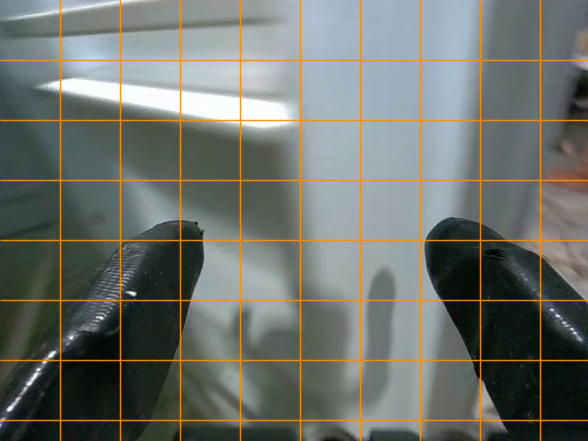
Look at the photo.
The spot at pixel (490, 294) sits seventy-six millimetres from the camera.
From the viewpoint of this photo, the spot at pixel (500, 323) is seventy-three millimetres away.
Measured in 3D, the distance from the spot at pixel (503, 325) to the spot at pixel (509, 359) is six millimetres.
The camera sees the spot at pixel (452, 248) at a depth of ninety millimetres.
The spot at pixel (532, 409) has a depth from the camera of sixty-four millimetres.
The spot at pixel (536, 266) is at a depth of seventy millimetres.
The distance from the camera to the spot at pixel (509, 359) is seventy millimetres.
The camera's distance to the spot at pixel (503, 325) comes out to seventy-one millimetres.
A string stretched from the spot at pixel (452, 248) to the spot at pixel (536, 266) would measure twenty-one millimetres.
